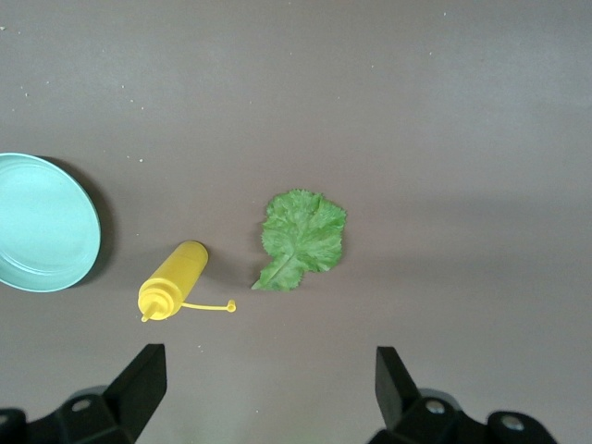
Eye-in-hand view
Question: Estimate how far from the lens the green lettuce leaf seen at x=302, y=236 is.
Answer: 49.7cm

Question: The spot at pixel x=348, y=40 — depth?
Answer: 44.1cm

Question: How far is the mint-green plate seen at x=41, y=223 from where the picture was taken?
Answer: 50.9cm

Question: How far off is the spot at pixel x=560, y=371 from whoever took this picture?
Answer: 56.4cm

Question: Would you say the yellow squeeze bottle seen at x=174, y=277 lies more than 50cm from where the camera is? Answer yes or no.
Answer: No

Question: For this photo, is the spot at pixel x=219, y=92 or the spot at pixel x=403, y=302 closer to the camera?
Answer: The spot at pixel x=219, y=92

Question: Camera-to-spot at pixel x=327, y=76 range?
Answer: 45.3cm

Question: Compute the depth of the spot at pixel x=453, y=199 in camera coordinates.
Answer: 49.3cm

